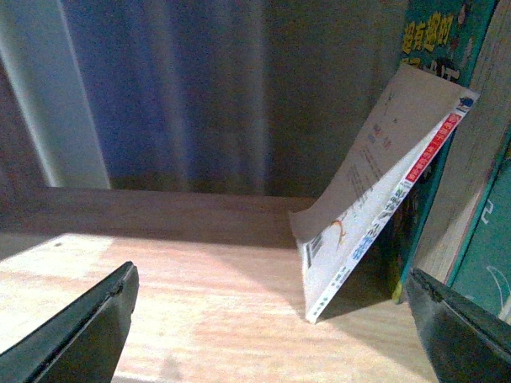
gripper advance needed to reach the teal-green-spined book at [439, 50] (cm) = 18.7
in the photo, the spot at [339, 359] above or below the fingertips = below
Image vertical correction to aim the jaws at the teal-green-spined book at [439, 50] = up
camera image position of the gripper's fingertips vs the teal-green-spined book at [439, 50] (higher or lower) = lower
